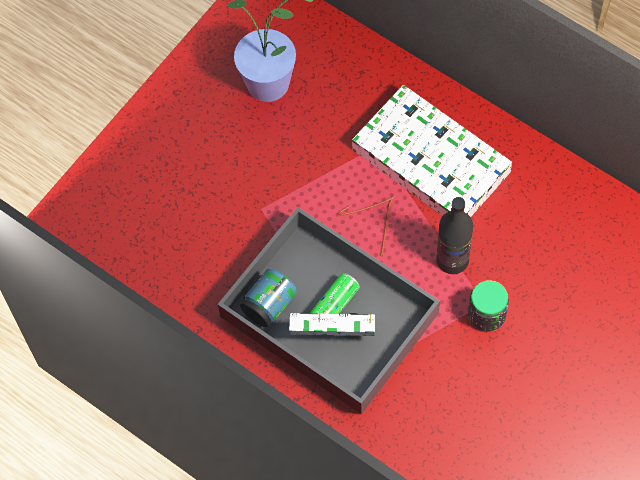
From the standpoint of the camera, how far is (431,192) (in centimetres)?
405.5

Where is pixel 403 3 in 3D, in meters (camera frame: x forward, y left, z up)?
(4.123, -0.197, 0.558)

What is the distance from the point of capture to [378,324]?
13.050ft

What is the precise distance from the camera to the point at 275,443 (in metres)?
3.70

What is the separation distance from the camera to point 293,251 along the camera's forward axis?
4059 millimetres

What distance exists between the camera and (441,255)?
396.4 cm

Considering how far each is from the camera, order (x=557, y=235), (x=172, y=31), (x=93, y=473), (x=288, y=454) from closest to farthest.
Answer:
1. (x=288, y=454)
2. (x=557, y=235)
3. (x=93, y=473)
4. (x=172, y=31)

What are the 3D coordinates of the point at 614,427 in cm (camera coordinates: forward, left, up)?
(386.5, -65.1, -41.5)

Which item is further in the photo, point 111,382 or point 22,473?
point 22,473

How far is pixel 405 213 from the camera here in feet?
13.43

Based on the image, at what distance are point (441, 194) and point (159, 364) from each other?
2.549ft

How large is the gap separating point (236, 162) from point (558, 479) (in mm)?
1067

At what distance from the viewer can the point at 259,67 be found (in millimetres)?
4118

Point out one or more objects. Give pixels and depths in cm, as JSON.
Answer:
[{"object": "box", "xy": [430, 153], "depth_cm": 409.7}]

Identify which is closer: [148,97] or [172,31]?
[148,97]

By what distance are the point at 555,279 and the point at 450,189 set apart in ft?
1.05

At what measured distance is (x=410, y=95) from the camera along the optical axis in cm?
416.3

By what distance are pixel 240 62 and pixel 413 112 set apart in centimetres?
42.6
